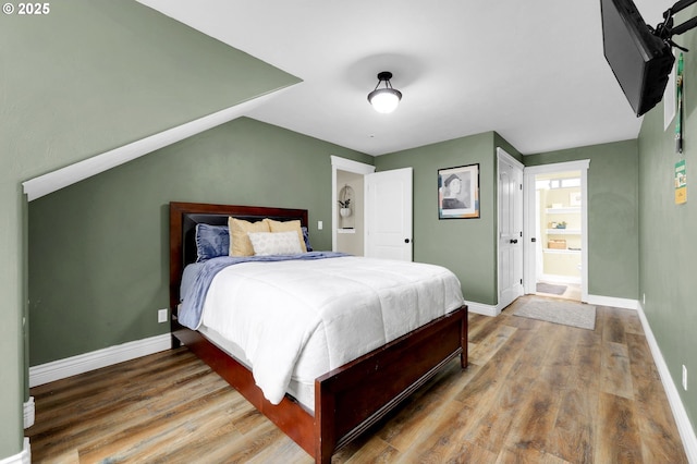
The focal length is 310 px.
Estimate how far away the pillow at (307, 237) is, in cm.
362.7
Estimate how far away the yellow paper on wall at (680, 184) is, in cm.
165.0
